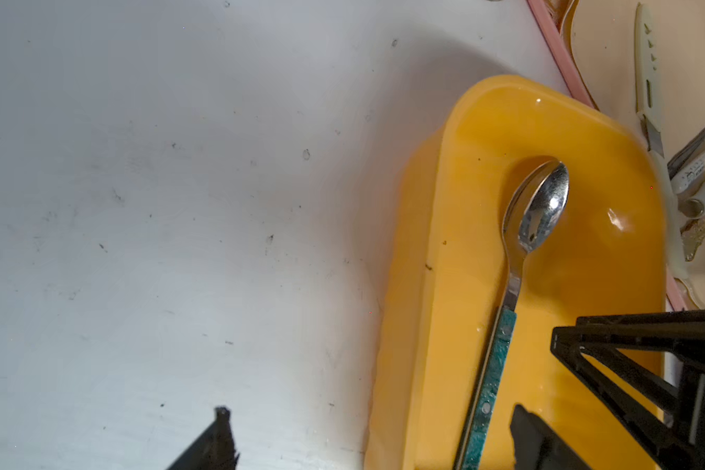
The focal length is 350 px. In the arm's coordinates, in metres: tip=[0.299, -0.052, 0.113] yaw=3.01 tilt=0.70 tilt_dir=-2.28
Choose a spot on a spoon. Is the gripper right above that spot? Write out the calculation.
Spoon: pixel (535, 211)
Spot straight below the gripper: (291, 349)
Error right in the image ≈ 0.151 m
Error up in the image ≈ 0.074 m
Image right, in the arm's axes = (cos(yaw), sin(yaw)) = (cos(3.01), sin(3.01)) = (-0.991, 0.131)
Image up, in the arm's axes = (-sin(yaw), cos(yaw)) = (-0.131, -0.991)
Move = error right × image right + error up × image up = 0.151 × (-0.991, 0.131) + 0.074 × (-0.131, -0.991) = (-0.159, -0.054) m
Target = tip + move = (0.299, -0.052) + (-0.159, -0.054) = (0.140, -0.106) m
Length of the move = √((-0.159)² + (-0.054)²) = 0.168 m
Lined up (within 0.02 m)? 0.168 ≥ 0.02, so no
